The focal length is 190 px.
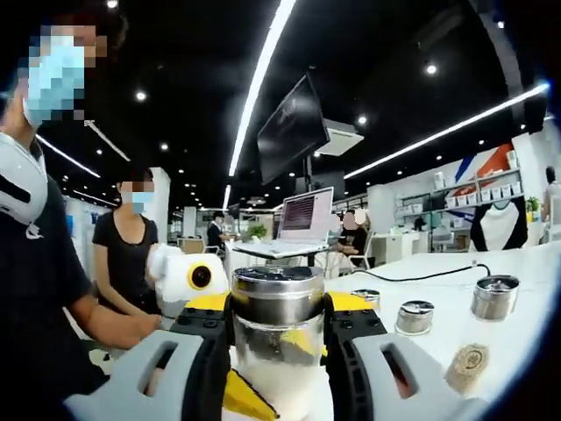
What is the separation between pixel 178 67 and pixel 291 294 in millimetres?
2804

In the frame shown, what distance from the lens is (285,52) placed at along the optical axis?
168.4cm

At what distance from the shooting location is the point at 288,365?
76 mm

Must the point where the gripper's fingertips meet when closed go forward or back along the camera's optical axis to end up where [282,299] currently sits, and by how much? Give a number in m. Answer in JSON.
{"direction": "back", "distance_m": 0.046}

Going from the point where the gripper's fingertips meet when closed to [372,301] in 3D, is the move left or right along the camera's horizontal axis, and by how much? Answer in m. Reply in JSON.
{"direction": "right", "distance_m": 0.109}

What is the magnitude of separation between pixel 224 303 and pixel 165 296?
0.091 m

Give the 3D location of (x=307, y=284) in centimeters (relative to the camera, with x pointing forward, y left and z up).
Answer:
(8.9, -1.5, -3.8)

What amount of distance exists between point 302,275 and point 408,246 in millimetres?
3594

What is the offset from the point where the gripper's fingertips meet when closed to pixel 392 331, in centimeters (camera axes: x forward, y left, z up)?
(8.7, -17.8, -14.5)

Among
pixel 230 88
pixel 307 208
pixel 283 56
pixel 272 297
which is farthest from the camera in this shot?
pixel 230 88

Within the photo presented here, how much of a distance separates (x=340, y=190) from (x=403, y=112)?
2364 millimetres

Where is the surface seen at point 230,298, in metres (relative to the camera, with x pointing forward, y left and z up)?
(0.096, 0.028, -0.051)

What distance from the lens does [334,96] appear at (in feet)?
8.103

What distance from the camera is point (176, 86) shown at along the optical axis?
1973 mm

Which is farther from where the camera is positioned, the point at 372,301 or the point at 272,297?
the point at 372,301

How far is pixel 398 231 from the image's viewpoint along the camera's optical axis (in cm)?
321.3

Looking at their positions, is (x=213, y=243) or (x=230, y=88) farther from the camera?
(x=213, y=243)

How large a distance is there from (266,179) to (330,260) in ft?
5.231

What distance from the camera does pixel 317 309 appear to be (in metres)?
0.088

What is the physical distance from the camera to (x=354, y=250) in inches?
89.06

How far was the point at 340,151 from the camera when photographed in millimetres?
3410

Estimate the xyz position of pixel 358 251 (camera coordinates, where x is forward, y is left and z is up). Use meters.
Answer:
(2.243, -1.050, -0.540)

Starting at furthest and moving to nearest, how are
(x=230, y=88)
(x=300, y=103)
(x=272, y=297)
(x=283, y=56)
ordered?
(x=230, y=88), (x=283, y=56), (x=300, y=103), (x=272, y=297)

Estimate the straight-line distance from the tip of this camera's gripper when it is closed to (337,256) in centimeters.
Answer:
228.2

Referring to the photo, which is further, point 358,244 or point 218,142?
point 218,142

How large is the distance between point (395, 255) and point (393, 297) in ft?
10.118

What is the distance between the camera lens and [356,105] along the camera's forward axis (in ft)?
8.526
